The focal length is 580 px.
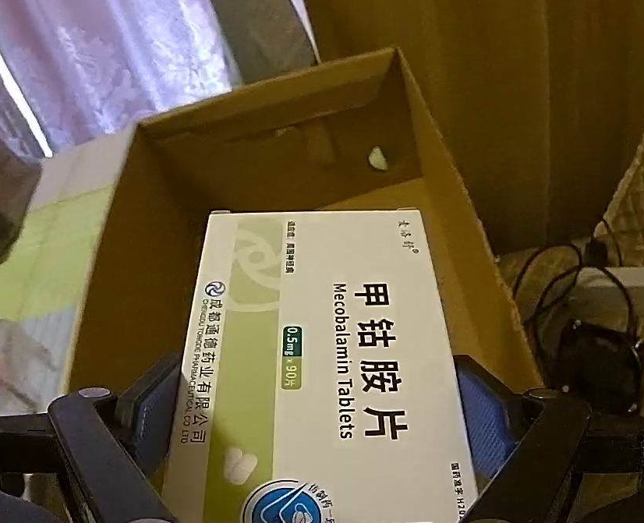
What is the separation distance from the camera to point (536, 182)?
0.863 m

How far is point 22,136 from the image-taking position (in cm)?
151.6

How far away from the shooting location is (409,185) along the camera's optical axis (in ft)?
1.597

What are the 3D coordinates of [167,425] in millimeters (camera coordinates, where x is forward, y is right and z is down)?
(117, -32, 35)

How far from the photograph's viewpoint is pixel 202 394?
12.5 cm

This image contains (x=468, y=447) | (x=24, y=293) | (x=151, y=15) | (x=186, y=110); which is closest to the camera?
(x=468, y=447)

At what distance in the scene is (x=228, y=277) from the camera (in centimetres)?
15.2

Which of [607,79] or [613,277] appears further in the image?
[607,79]

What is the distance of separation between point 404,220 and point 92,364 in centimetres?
20.2

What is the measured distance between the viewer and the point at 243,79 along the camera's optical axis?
467 millimetres

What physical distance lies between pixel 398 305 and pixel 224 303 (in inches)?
1.70

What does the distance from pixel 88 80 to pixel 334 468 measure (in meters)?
1.587

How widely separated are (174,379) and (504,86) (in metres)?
0.717

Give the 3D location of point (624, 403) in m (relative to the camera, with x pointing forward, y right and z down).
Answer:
(0.619, 0.361, 0.175)

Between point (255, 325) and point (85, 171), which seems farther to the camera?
point (85, 171)

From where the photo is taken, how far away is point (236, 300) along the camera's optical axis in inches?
5.71

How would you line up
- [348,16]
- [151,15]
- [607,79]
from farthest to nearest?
[151,15]
[607,79]
[348,16]

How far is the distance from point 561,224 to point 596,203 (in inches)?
2.83

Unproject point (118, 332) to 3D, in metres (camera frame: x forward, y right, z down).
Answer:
(0.327, -0.120, 0.043)

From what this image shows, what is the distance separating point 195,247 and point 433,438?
0.404 meters

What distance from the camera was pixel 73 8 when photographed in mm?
1327

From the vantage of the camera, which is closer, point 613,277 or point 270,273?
point 270,273

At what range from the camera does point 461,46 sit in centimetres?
68.1
